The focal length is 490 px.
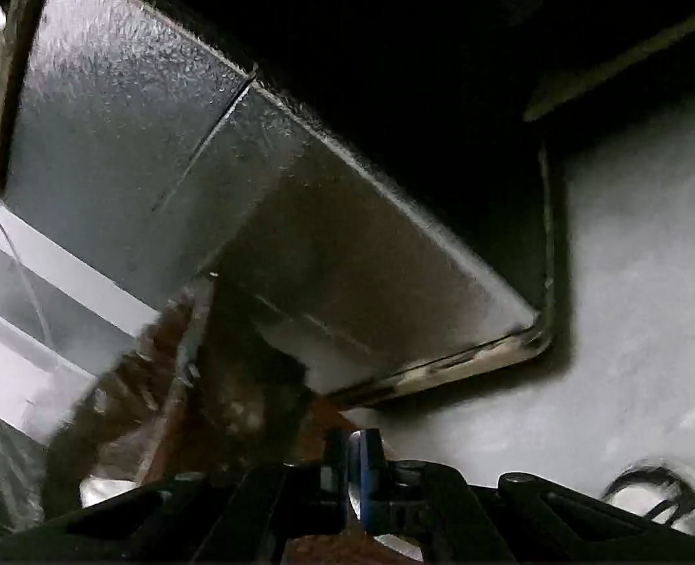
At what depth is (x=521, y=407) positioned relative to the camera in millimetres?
402

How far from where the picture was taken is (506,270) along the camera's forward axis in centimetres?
34.6

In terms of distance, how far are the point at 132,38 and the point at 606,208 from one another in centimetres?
45.4

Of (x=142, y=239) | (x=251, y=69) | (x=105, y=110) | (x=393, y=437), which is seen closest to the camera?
(x=251, y=69)

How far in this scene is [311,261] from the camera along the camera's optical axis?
0.361 meters

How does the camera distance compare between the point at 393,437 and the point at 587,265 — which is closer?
the point at 587,265

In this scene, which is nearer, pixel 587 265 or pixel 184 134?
pixel 184 134

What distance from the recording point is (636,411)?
307 mm

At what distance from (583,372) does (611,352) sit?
0.029 metres

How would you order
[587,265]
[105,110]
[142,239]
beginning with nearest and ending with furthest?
[105,110] → [142,239] → [587,265]

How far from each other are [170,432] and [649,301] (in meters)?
0.370

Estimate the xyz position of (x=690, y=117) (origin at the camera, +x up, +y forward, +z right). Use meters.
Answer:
(0.189, 0.414, 0.369)

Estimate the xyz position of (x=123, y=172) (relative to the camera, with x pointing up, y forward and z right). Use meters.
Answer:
(0.084, 0.329, -0.165)

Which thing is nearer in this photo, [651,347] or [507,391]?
[651,347]

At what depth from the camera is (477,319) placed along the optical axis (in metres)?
0.363

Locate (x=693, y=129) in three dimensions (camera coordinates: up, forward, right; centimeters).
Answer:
(17.1, 40.4, 36.2)

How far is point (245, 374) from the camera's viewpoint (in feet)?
0.926

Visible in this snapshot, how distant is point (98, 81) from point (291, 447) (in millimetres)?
262

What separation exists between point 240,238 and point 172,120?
107 mm

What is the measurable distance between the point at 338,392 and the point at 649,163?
41.6 cm

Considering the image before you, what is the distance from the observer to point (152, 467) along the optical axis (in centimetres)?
21.5

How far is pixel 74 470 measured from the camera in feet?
1.095

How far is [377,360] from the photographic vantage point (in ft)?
1.445
